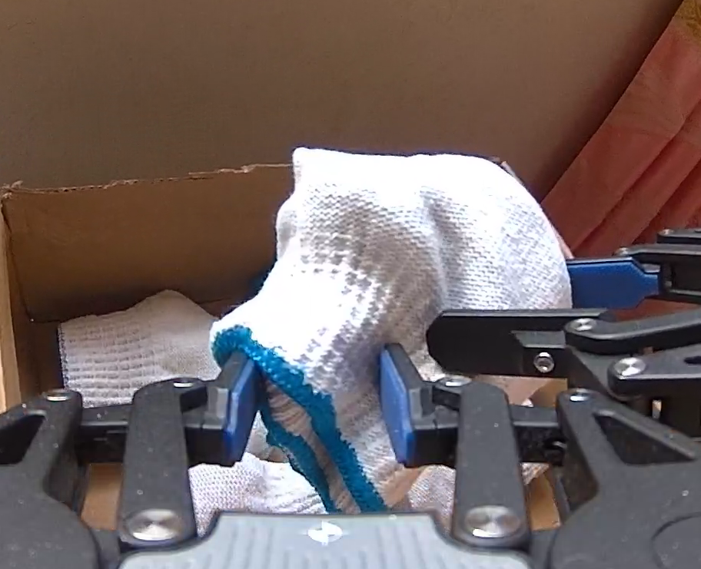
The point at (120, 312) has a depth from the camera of 29 centimeters.
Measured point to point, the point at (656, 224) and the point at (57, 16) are 94 centimeters apart.
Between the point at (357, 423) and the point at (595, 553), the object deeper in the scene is the point at (357, 423).
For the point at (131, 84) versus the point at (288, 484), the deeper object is the point at (131, 84).
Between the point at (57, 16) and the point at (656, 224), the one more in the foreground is the point at (57, 16).
